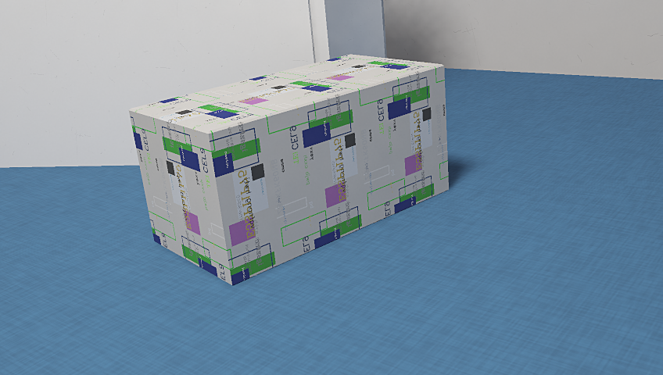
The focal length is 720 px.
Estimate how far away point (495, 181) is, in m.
0.378
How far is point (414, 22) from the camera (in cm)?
88.8
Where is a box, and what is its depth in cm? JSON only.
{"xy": [291, 159], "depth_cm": 30.0}
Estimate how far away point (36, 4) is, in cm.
43.9
